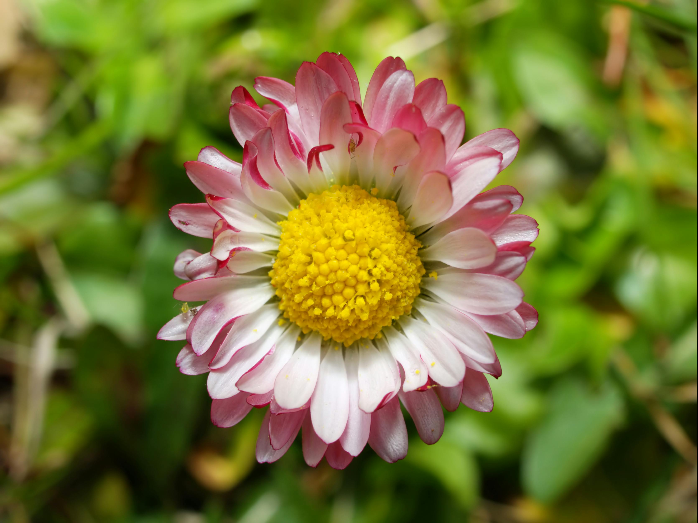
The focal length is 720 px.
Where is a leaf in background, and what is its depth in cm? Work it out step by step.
Location: (569, 438)
Opposite edges: (531, 494), (606, 383)
Span in pixels = √((606 - 531)² + (494 - 383)²) = 134 px
Physical span ≈ 1.1 cm
Distance = focal length · physical span / span in pixels = 720 · 1.1 / 134 = 5.9 cm
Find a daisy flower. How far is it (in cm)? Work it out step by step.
Location: (350, 261)
Opposite edges: (311, 465), (389, 58)
Span in pixels = √((389 - 311)² + (465 - 58)²) = 414 px
Physical span ≈ 2.5 cm
Distance = focal length · physical span / span in pixels = 720 · 2.5 / 414 = 4.3 cm
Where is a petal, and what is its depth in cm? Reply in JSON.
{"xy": [354, 413], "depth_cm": 4.3}
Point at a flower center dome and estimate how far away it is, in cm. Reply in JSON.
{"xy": [346, 265], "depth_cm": 4.4}
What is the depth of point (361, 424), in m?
0.042
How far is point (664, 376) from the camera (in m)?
0.057
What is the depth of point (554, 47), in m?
0.065
